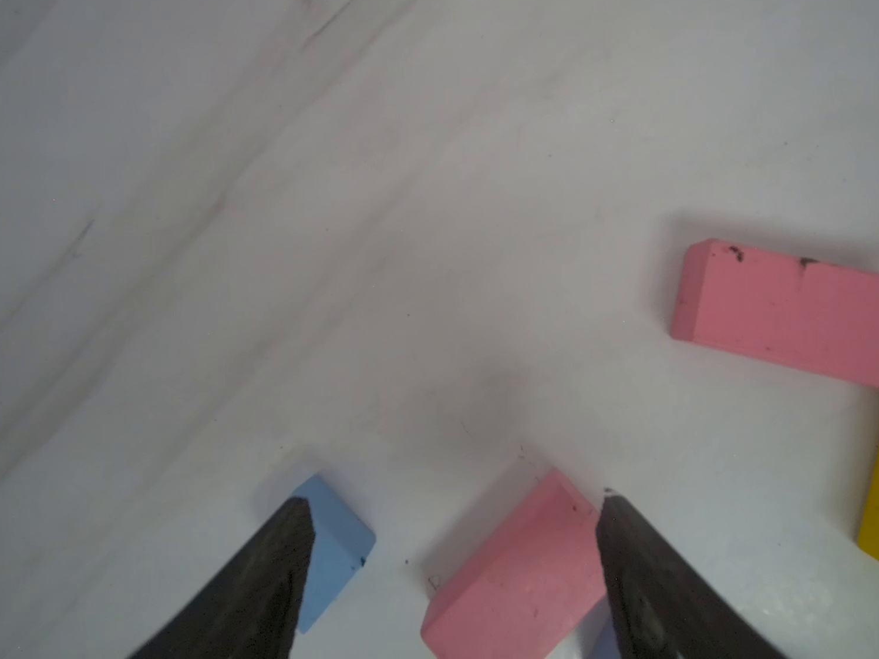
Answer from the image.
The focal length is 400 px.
| depth of the pink block at pixel (513,571) | 115 millimeters. |
| vertical aim offset for the pink block at pixel (513,571), gripper frame | Down by 31 millimeters. |
| the pink block at pixel (513,571) L-R distance from jaws | Right by 16 millimeters. |
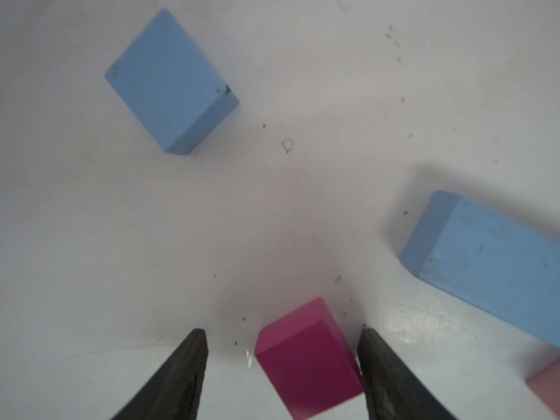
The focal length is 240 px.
| depth of the blue square block at pixel (171,82) | 75 millimeters. |
| vertical aim offset for the blue square block at pixel (171,82), gripper frame | Up by 87 millimeters. |
| the small magenta block at pixel (306,360) L-R distance from jaws | Right by 7 millimeters. |
